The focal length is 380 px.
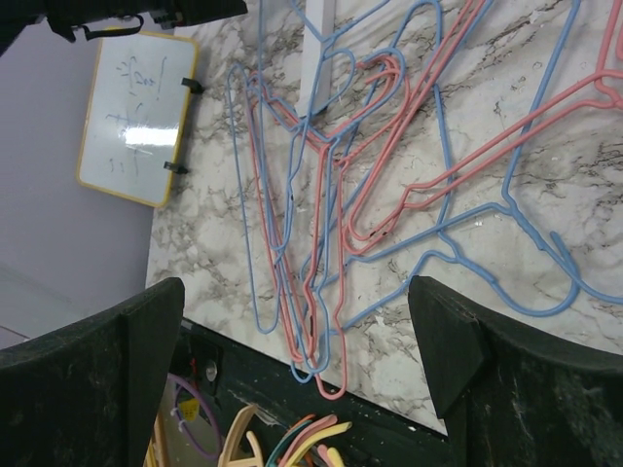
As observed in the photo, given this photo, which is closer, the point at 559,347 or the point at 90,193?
the point at 559,347

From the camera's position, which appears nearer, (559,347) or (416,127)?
(559,347)

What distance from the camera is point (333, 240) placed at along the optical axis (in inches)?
15.62

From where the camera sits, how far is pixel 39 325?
44.5 cm

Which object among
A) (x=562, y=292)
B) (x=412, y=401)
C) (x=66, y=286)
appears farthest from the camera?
(x=66, y=286)

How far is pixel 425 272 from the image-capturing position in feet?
1.029

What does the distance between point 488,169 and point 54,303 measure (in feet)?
1.651

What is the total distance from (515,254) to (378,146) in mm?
161

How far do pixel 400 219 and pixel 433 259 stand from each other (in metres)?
0.048

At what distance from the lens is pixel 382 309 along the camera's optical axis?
0.343 m

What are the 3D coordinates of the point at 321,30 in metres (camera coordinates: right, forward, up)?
(0.009, 0.415, 0.223)

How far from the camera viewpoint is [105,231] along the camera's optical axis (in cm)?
78.1

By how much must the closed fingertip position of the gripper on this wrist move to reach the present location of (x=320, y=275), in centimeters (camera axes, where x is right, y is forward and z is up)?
(1.5, 25.9, -2.5)

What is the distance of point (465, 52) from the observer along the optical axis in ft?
0.999

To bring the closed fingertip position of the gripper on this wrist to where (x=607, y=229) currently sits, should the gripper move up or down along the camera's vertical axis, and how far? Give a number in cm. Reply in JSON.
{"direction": "up", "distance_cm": 2.2}

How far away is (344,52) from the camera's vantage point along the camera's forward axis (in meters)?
0.383

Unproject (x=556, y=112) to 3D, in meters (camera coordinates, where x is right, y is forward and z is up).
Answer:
(0.161, 0.252, 0.082)

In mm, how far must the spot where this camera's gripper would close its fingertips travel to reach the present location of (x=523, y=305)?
185

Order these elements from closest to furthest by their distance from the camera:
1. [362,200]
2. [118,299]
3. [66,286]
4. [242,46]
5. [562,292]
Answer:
[562,292]
[362,200]
[242,46]
[66,286]
[118,299]

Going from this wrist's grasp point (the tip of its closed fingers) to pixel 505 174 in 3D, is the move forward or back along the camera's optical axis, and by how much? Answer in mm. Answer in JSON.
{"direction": "forward", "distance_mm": 113}

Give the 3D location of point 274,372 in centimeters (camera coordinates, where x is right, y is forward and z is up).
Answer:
(-4.6, 45.0, -16.1)

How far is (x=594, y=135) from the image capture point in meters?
0.235

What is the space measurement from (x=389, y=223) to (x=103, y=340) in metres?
0.285

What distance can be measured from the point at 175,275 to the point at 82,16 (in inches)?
16.50

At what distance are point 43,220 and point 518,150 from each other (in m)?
0.791

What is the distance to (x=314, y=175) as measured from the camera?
42.9 cm

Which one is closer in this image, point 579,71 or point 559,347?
point 559,347
